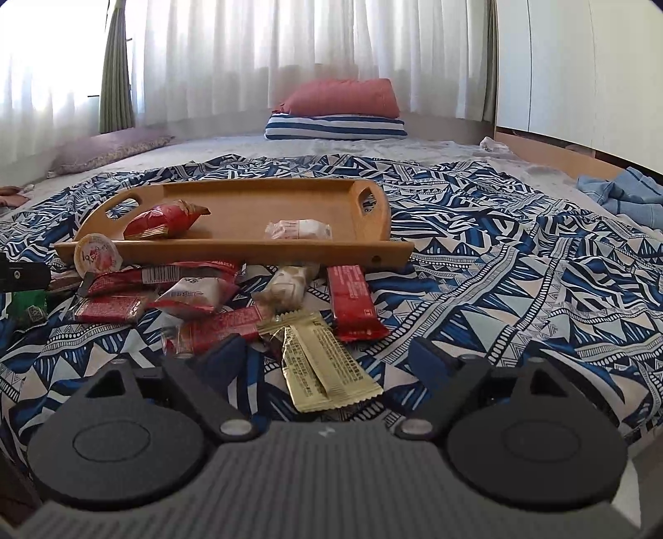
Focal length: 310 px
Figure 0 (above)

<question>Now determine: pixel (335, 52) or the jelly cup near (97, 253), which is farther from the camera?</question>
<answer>Pixel (335, 52)</answer>
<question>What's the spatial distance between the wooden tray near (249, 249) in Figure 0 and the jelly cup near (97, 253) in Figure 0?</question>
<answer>About 151 millimetres</answer>
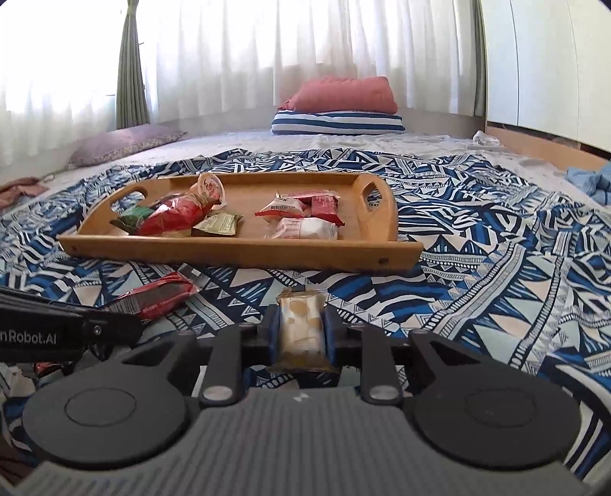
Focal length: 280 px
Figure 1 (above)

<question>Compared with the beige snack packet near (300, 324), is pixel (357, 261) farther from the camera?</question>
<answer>Yes</answer>
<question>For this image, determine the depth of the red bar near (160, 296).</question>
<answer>About 170 millimetres</answer>
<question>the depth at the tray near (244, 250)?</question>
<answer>About 223 millimetres</answer>
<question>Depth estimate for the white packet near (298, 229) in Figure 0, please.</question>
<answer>About 277 millimetres</answer>
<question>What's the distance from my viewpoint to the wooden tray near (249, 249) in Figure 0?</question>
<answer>About 252 millimetres</answer>
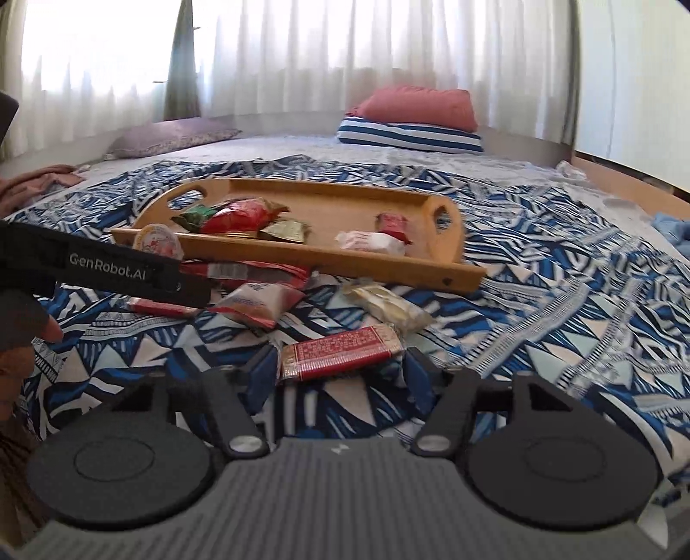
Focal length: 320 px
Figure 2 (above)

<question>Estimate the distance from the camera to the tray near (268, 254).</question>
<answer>About 269 millimetres</answer>
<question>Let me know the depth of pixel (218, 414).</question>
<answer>About 66 millimetres</answer>
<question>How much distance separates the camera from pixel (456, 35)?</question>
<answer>About 1313 millimetres</answer>
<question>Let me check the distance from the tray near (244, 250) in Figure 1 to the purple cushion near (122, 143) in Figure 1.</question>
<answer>About 1464 millimetres</answer>
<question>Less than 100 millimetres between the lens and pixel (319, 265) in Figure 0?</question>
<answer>No</answer>
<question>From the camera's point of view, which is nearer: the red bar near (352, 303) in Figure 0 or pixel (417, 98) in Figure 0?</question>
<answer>The red bar near (352, 303) in Figure 0</answer>
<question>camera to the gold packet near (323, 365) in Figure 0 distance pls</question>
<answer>About 144 millimetres</answer>
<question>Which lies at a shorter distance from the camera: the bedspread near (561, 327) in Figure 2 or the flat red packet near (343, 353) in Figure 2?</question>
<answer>The flat red packet</answer>
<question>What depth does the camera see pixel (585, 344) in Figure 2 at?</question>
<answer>About 185 millimetres</answer>
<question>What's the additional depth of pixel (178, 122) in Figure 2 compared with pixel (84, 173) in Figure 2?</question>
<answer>About 459 millimetres</answer>
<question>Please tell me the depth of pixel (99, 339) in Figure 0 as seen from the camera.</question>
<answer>About 166 millimetres</answer>
